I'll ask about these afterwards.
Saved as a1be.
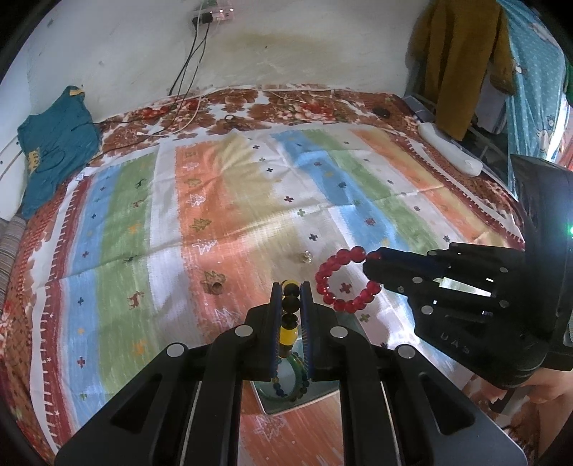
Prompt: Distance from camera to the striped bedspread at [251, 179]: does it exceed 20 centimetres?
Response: yes

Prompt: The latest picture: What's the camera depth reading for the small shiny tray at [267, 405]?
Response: The camera is 17.7 centimetres from the small shiny tray at [267, 405].

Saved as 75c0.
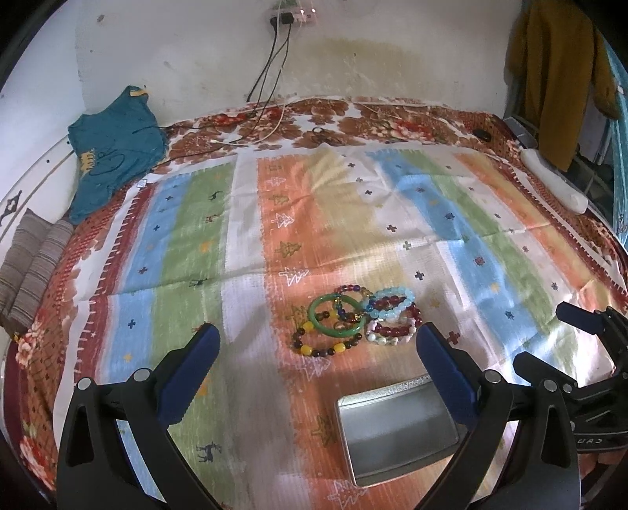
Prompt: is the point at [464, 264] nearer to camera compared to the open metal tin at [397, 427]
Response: no

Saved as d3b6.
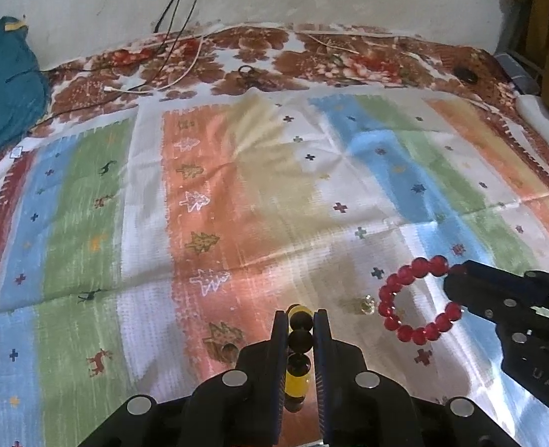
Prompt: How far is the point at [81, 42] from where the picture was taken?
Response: Maybe 68.6 centimetres.

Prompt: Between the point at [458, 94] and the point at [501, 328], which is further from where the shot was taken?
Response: The farther one is the point at [458, 94].

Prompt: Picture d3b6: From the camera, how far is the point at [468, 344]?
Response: Roughly 28.4 centimetres.

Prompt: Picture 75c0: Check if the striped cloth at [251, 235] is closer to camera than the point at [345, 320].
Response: no

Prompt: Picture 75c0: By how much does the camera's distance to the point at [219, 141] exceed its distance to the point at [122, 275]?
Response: About 33.9 centimetres.

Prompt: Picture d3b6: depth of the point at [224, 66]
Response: About 70.6 centimetres.

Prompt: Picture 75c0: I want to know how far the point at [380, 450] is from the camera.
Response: Somewhere near 19.4 centimetres.

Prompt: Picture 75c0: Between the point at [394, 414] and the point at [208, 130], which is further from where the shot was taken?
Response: Probably the point at [208, 130].

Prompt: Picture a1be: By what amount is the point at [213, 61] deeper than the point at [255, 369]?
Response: Depth difference is 61.8 centimetres.

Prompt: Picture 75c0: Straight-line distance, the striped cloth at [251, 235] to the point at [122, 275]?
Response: Looks like 26.9 centimetres.

